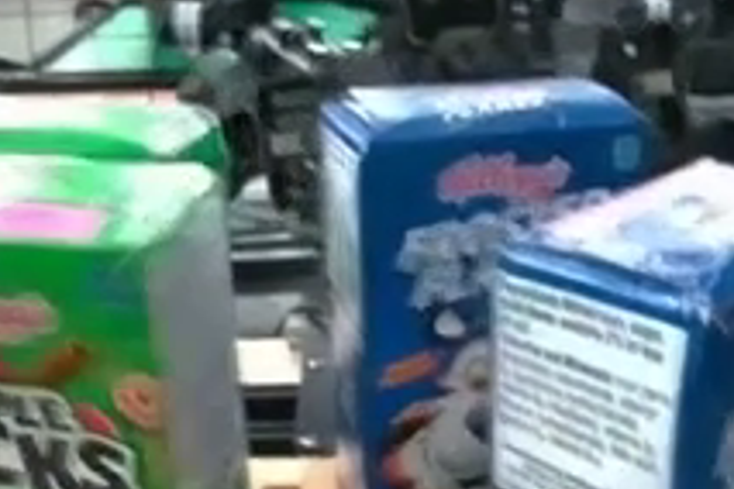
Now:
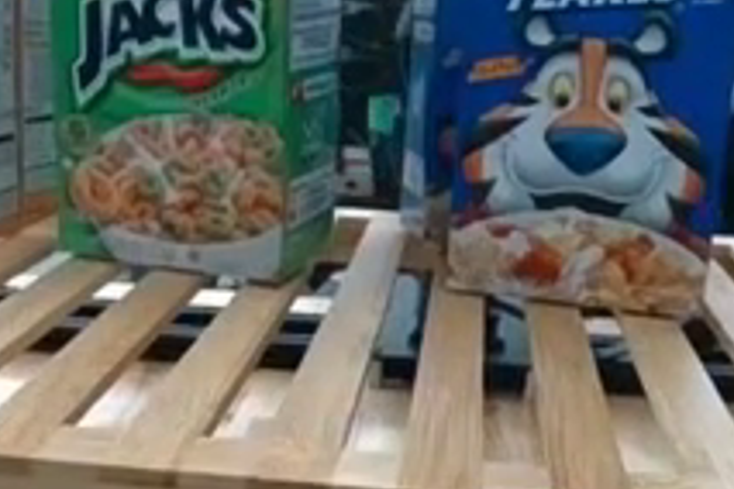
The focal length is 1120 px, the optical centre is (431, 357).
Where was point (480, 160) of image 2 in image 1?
moved
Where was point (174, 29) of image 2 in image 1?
[17, 477]
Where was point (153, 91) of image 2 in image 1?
out of view
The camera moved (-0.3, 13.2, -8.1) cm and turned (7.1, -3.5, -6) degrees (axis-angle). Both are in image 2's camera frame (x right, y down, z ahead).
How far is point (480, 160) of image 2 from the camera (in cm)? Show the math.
Match in image 1: it moved, so can't triangulate
Depth by eye ≈ 30.8 cm
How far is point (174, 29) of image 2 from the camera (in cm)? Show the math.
Match in image 1: (17, 477)
Lens distortion: small
With the camera's turn undone = (17, 477) rotated by (-7.1, 3.5, 6) degrees = (69, 575)
Parallax in y = 575 - 29 = 546 px
Pixels from centre = 575 - 357 = 218 px
Depth = (focal length · move down - pixels from centre · move ahead) / parallax = (1120 · 13.2 - 218 · (-8.1)) / 546 = (14784 - (-1765.8)) / 546 = 16549.8 / 546 = 30.3 cm
